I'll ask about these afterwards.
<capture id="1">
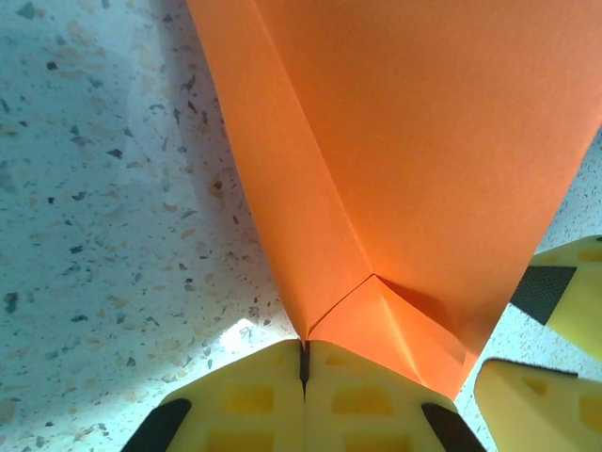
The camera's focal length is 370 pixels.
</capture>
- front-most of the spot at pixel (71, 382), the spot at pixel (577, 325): the spot at pixel (71, 382)
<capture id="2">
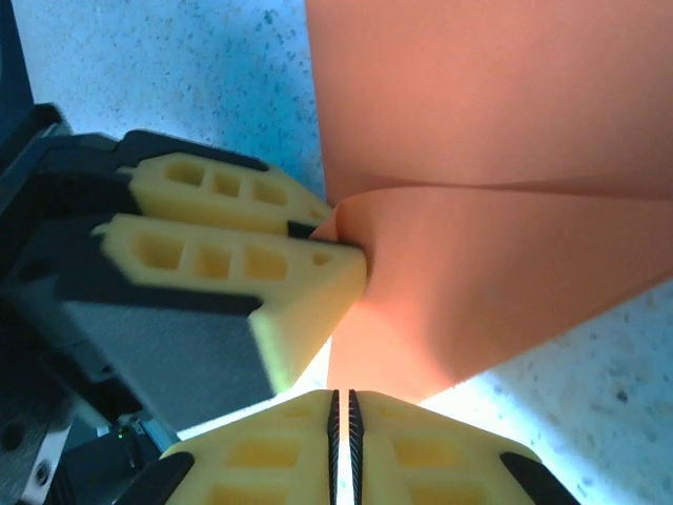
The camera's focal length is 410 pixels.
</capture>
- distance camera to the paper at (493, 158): 8.6 cm
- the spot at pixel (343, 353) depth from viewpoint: 13.7 cm
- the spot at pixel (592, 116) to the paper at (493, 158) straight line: 1.9 cm
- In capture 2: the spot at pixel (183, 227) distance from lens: 9.5 cm
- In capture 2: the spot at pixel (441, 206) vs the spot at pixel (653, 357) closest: the spot at pixel (653, 357)
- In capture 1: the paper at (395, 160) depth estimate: 9.0 cm
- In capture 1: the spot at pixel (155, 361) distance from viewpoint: 9.2 cm
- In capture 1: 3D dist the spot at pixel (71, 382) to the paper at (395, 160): 9.1 cm
